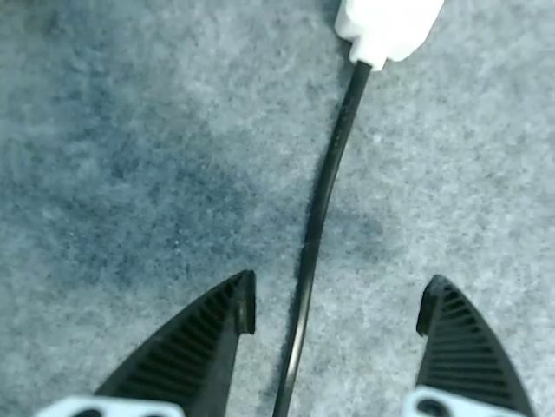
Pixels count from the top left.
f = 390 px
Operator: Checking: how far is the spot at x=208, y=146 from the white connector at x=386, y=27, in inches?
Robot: approx 3 inches
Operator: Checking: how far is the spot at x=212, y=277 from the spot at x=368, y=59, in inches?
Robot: approx 4 inches
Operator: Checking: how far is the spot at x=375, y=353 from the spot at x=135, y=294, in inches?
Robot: approx 3 inches
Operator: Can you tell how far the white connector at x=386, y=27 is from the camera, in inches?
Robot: It's 5 inches away.
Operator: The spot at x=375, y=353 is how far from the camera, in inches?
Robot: The spot at x=375, y=353 sits about 5 inches away.
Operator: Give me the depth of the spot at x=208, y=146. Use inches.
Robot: The depth is 5 inches.
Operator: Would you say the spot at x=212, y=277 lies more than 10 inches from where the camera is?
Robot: no
